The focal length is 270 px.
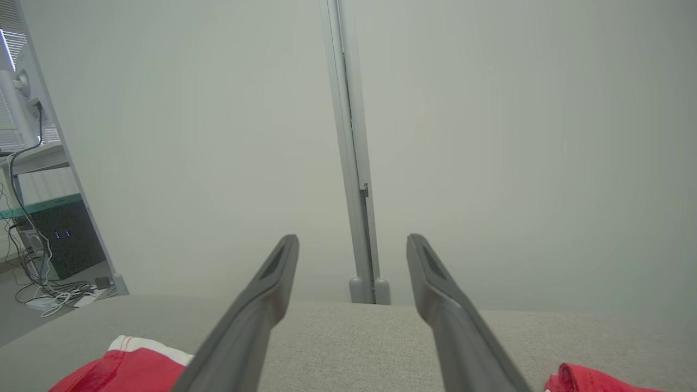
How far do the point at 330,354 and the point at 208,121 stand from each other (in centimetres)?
69.9

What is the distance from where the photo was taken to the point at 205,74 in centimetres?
69.6

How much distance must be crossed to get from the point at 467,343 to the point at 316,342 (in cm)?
31.8

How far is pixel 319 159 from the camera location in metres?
0.687

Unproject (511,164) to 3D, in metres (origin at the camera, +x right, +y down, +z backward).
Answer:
(0.357, -0.111, -0.567)

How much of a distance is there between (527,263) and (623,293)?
22.1 centimetres

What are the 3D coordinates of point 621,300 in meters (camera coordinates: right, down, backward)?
(0.638, 0.196, -0.583)

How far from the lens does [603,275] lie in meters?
0.579

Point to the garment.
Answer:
(126, 364)

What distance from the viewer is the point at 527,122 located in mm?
535

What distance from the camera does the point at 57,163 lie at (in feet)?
4.128

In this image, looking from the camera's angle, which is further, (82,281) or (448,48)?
(82,281)

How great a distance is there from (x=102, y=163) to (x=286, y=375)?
1.028 metres

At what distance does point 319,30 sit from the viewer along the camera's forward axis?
59.0 centimetres

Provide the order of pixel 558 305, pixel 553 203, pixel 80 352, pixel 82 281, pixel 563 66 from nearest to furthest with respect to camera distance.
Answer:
pixel 80 352, pixel 563 66, pixel 553 203, pixel 558 305, pixel 82 281

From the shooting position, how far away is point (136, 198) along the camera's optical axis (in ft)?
2.931

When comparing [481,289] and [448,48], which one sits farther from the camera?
[481,289]

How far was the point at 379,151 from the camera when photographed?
63.8cm
